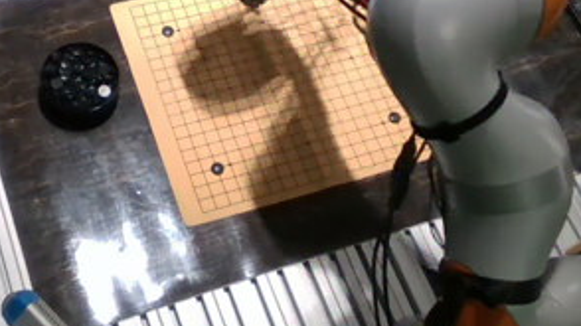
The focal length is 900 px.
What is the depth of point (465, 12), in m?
0.84
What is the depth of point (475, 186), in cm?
92.8
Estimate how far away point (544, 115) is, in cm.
91.5
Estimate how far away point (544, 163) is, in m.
0.91
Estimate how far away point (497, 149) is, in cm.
89.7
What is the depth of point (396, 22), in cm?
86.1
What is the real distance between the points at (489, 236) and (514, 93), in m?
0.15
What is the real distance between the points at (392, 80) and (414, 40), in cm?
6.2
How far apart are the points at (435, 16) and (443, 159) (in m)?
0.18
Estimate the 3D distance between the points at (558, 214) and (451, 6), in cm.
25.9
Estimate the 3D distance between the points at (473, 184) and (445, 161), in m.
0.04
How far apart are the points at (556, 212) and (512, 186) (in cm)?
6.0
